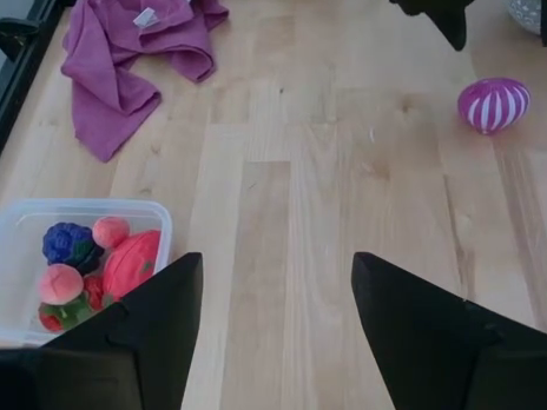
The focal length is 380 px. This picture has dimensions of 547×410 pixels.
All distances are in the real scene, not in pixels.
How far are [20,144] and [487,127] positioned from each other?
1.644ft

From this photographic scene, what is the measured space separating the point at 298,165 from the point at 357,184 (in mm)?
60

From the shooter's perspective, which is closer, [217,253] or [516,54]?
[217,253]

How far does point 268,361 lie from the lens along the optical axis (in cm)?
30.2

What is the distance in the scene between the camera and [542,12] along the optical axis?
27.3 cm

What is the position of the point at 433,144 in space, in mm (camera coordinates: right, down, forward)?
(151, -58, 374)

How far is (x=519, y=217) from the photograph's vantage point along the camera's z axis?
33.3cm

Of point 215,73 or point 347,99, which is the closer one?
point 347,99

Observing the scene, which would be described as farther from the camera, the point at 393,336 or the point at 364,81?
the point at 364,81

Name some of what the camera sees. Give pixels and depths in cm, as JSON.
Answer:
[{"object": "tupperware", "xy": [66, 269], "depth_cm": 29.9}]

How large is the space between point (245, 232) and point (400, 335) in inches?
10.90

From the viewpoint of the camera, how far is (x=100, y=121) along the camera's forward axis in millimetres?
427

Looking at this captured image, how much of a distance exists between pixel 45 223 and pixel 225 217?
0.172 m

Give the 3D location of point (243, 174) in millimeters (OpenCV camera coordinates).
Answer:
(-31, -30, 383)

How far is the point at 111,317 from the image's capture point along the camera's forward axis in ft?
0.213

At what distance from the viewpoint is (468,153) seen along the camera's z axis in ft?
1.199

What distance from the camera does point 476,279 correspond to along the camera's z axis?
314 mm

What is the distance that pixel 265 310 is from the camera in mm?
321
